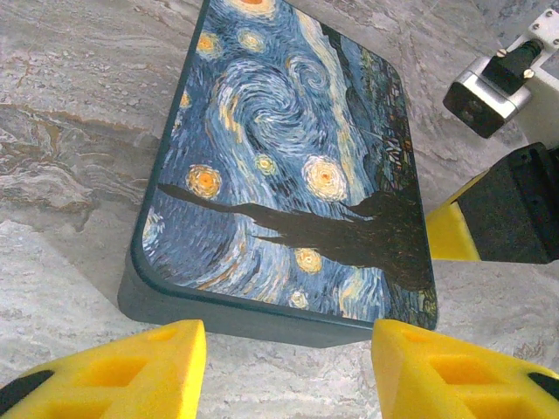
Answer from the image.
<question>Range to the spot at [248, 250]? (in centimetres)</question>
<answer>Depth: 11.6 cm.</answer>
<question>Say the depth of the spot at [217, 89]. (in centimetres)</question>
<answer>The depth is 14.1 cm.</answer>
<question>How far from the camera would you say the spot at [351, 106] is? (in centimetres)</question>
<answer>Approximately 18.1 cm.</answer>
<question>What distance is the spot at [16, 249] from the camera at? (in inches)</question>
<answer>It's about 5.8 in away.</answer>
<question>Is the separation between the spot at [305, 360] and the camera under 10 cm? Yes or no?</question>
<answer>No</answer>
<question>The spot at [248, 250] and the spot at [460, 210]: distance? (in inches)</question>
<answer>Around 5.2 in.</answer>
